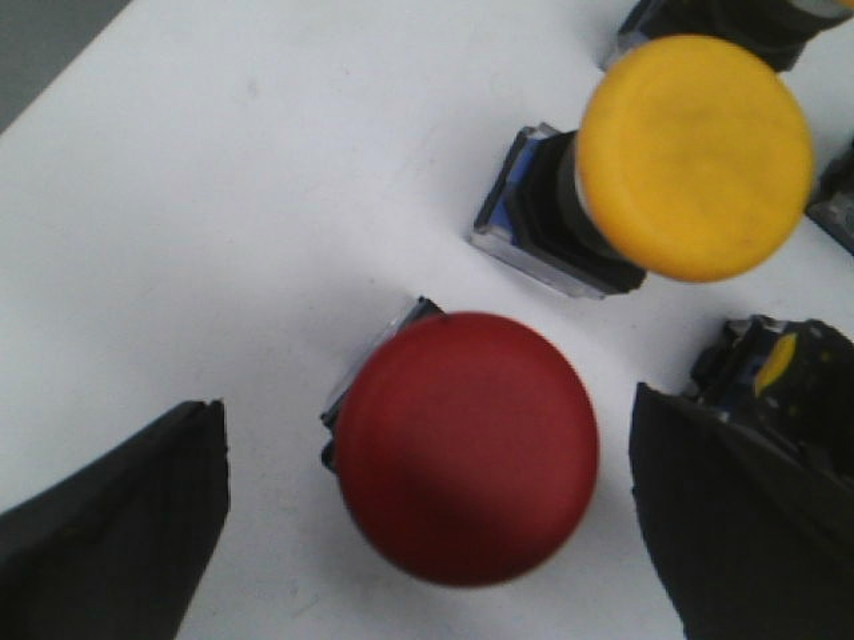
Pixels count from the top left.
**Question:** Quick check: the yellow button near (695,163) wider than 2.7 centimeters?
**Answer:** yes

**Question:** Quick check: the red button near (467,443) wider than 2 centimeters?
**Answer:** yes

